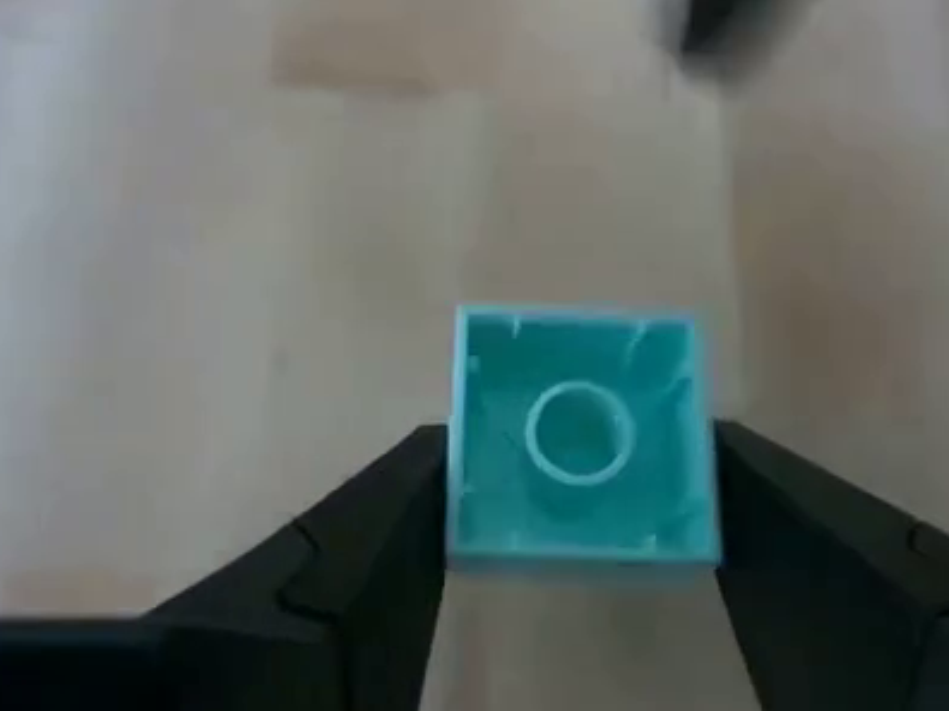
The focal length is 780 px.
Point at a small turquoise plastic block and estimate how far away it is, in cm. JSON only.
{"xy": [580, 421], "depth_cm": 9.6}
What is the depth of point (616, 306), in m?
0.134
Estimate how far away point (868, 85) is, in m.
0.148
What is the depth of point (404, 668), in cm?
7.9
